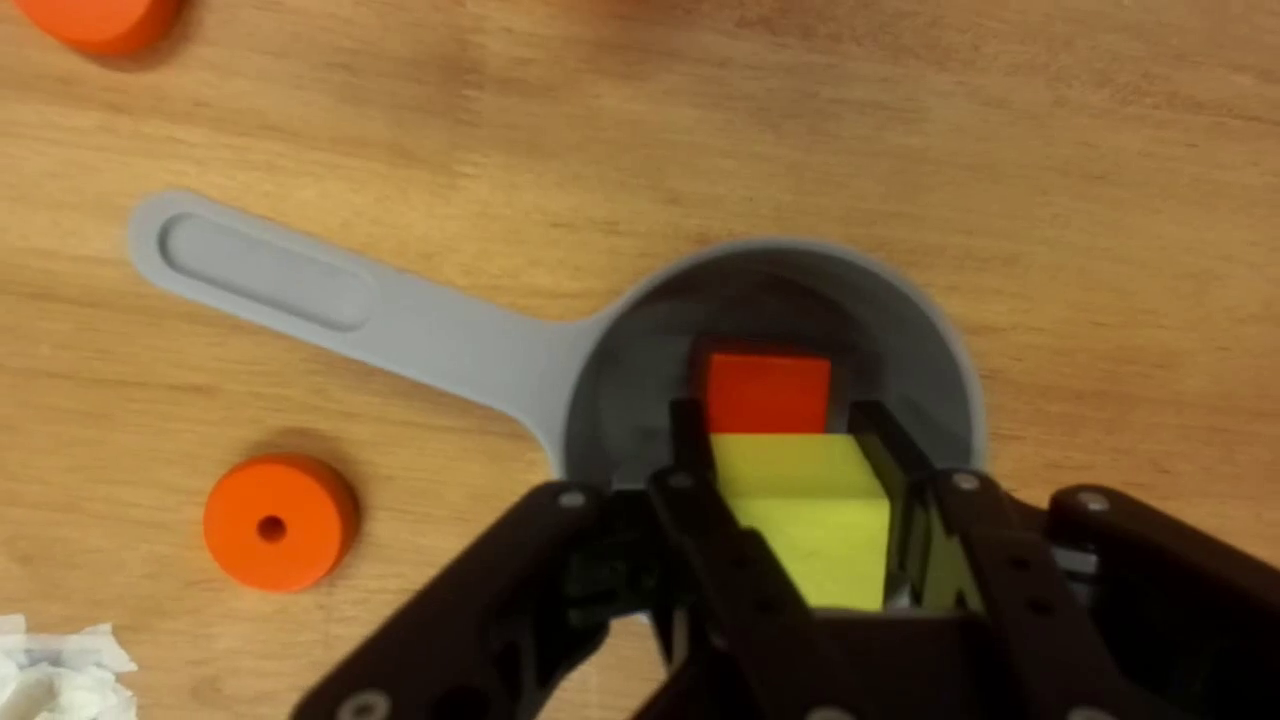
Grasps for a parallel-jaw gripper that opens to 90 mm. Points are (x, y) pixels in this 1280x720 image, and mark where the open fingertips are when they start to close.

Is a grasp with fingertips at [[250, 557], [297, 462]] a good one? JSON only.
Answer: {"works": false, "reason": "too_narrow"}

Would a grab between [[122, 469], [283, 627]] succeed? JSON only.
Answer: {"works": false, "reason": "slips"}

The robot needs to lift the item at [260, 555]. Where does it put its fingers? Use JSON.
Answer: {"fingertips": [[205, 433], [364, 592]]}

